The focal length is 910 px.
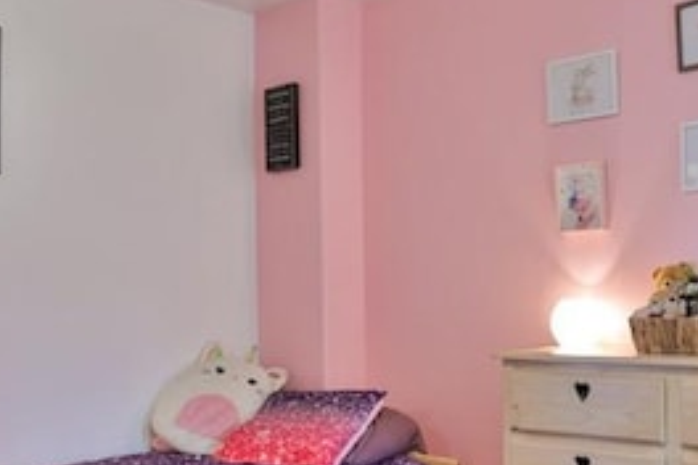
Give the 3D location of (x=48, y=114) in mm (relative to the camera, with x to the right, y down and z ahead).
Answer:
(-1053, -408, 3324)

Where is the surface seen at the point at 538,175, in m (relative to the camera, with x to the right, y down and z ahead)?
(0.68, -0.20, 3.24)

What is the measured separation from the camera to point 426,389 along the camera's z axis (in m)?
3.56

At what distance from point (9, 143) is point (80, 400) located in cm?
94

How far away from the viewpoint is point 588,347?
9.65 ft

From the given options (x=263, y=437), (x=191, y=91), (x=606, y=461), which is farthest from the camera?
(x=191, y=91)

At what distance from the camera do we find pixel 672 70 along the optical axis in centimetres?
292

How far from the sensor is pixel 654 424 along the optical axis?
2461 millimetres

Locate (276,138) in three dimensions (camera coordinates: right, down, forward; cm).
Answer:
(-29, -38, 384)

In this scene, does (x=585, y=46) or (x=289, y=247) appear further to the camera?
(x=289, y=247)

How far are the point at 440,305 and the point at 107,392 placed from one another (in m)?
1.30

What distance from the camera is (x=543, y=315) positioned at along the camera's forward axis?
10.5ft

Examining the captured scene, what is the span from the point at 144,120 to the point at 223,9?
632mm

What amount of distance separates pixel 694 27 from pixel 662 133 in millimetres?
334

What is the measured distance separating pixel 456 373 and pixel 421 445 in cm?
31

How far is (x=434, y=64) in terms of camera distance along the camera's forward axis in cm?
358

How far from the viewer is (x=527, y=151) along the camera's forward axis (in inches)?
129

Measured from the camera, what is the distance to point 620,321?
2988mm

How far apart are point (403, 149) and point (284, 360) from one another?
992 mm

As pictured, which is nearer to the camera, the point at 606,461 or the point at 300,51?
the point at 606,461

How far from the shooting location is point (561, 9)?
3.20 meters

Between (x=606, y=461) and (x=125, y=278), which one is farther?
(x=125, y=278)

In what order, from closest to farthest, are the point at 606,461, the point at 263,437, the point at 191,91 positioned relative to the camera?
the point at 606,461, the point at 263,437, the point at 191,91
